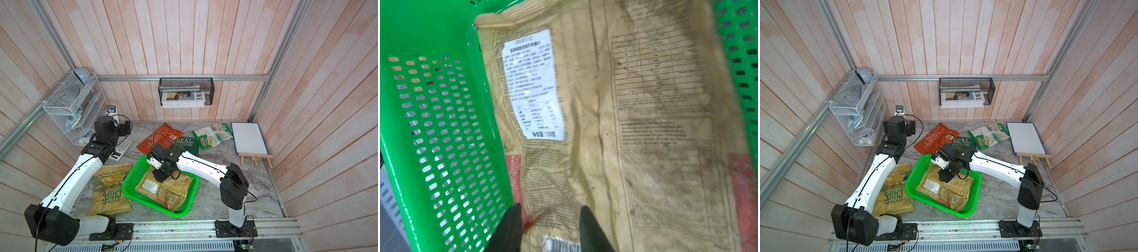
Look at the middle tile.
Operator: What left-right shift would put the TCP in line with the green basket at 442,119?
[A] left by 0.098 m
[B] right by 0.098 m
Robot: [A]
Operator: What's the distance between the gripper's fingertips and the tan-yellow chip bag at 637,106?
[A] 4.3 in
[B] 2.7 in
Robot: [A]
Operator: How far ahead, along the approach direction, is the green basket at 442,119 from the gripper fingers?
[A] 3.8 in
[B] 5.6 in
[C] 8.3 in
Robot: [A]
